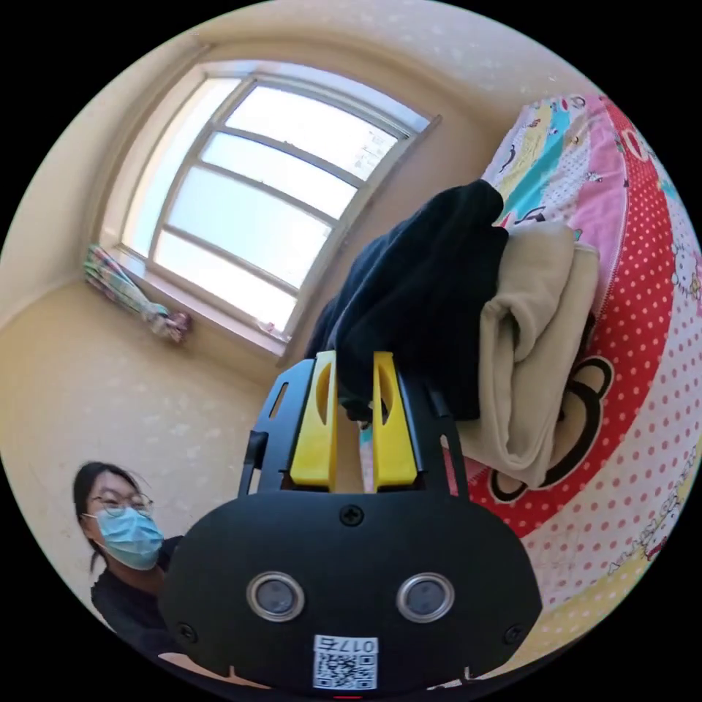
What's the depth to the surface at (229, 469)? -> 92.7 centimetres
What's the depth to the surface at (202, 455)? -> 88.5 centimetres
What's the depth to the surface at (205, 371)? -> 131.0 centimetres
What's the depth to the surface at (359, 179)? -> 103.8 centimetres
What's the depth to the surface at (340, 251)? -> 111.9 centimetres
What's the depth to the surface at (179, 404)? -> 100.1 centimetres
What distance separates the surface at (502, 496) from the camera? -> 19.0 centimetres
